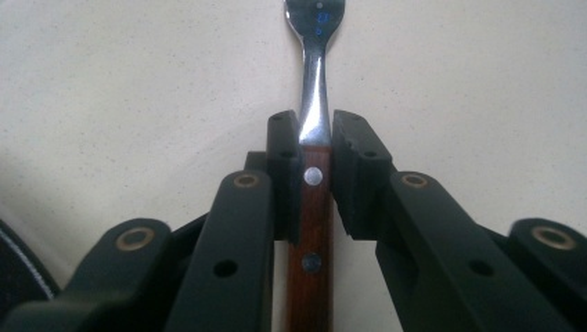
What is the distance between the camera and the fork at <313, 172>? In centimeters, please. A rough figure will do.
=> 10 cm.
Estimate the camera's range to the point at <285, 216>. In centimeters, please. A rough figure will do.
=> 9 cm.
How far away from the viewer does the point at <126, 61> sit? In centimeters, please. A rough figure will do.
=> 11 cm.
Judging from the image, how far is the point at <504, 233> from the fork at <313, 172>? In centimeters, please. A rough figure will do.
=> 8 cm.
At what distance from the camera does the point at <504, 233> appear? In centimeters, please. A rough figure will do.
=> 12 cm.
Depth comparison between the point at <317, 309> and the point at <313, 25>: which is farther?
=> The point at <313, 25>.
